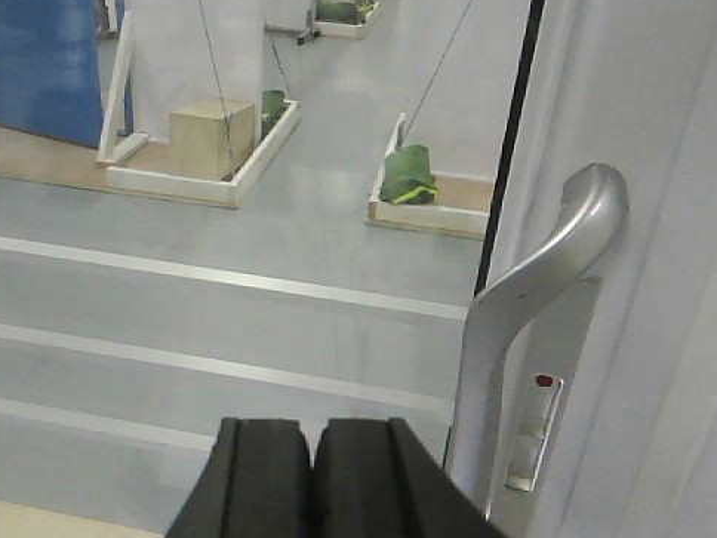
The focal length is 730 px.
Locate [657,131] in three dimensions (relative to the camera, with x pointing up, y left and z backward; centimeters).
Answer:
(6.1, -13.1, -33.7)

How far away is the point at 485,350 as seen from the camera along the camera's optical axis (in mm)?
343

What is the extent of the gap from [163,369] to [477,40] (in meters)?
0.265

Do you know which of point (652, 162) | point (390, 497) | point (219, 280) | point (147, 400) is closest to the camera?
point (390, 497)

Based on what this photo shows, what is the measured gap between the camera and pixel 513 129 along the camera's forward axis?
1.149 ft

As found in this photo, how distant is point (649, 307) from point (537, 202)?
0.268 feet

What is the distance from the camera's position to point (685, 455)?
16.94 inches

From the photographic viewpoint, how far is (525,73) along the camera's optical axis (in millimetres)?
337

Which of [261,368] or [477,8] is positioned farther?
[261,368]

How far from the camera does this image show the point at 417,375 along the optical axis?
17.06 inches

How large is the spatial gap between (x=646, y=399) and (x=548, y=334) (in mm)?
68

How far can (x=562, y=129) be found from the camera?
33.8cm

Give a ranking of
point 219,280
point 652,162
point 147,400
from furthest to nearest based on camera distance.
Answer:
point 147,400
point 219,280
point 652,162

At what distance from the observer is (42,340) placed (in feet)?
1.509

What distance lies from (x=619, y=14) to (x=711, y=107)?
0.059m

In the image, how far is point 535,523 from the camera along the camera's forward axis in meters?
0.456

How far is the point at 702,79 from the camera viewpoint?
32.6 cm

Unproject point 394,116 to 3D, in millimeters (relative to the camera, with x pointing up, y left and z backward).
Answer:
(81, -19, -393)

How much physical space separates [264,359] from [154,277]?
80mm

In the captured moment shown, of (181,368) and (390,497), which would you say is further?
(181,368)

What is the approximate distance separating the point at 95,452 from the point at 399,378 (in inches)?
8.99

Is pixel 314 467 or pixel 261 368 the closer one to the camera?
pixel 314 467

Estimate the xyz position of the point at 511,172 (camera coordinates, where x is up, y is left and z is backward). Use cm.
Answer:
(4.6, -7.2, -35.5)
